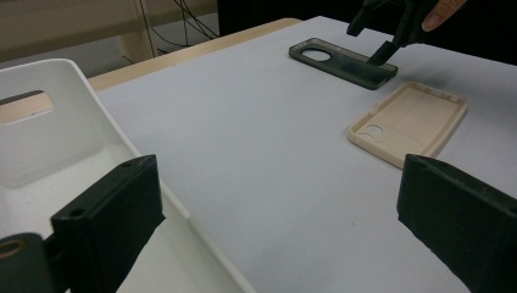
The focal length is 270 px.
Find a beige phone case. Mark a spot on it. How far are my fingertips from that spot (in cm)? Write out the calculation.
Where the fingertips would meet: pixel (280, 164), depth: about 11.4 cm
Beige phone case: pixel (410, 123), depth: about 31.4 cm
Forward = object depth - fingertip depth = 31.4 - 11.4 = 20.0 cm
Right of the fingertips: about 17.2 cm
Down from the fingertips: about -3.5 cm
Straight-line distance = sqrt(forward^2 + right^2 + down^2) = sqrt(20.0^2 + 17.2^2 + (-3.5)^2) = 26.6 cm
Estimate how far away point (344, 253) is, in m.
0.20
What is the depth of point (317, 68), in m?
0.42
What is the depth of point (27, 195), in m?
0.23
